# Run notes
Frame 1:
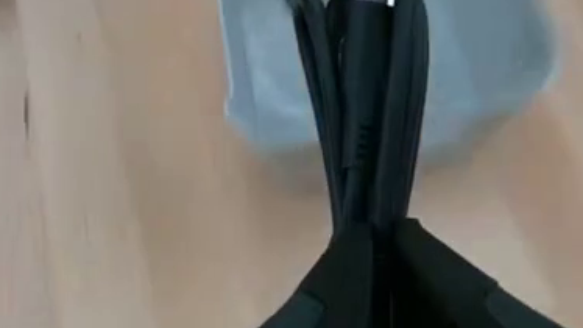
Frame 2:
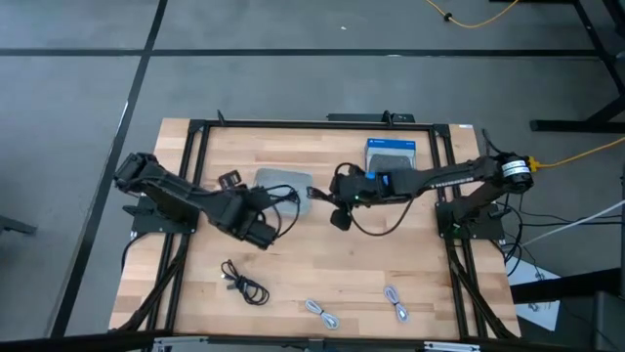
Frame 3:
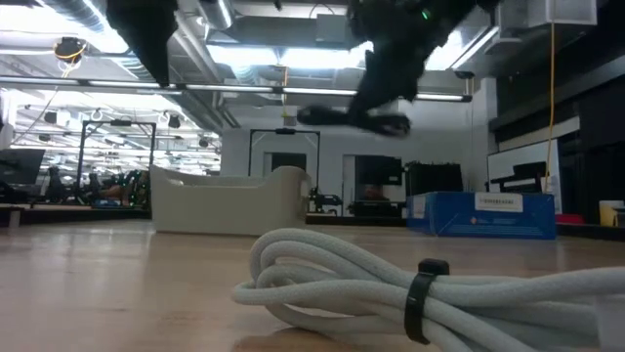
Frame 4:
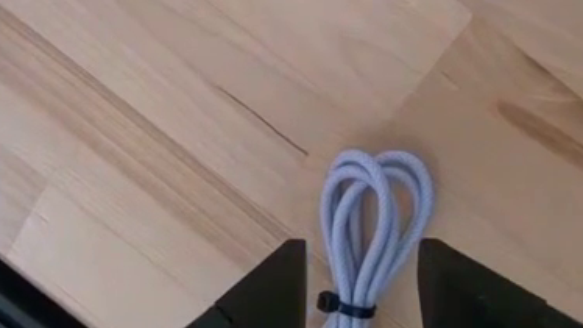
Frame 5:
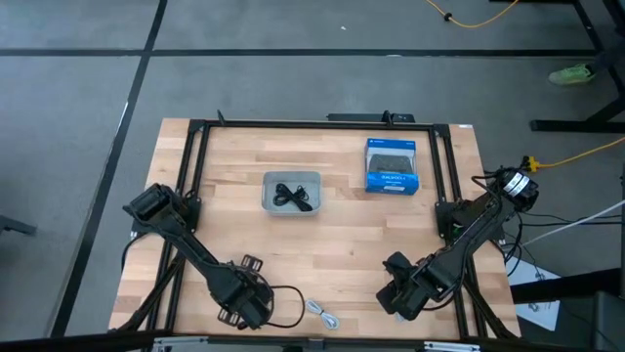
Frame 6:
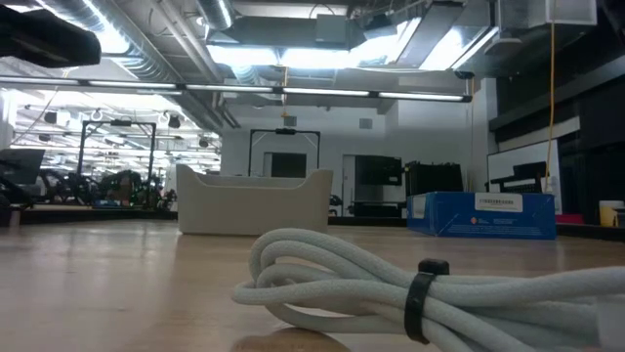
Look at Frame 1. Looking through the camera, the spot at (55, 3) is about 334 mm away.
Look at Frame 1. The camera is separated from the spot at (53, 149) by 295 mm.
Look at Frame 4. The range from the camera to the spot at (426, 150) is 168 mm.
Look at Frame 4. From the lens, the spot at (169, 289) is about 208 mm away.
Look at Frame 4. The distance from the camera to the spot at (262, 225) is 190 mm.
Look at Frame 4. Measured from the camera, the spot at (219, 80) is 178 mm away.
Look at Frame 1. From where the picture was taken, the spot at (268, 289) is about 258 mm away.
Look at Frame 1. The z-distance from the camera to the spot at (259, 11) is 321 mm.
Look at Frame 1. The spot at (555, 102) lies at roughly 289 mm from the camera.
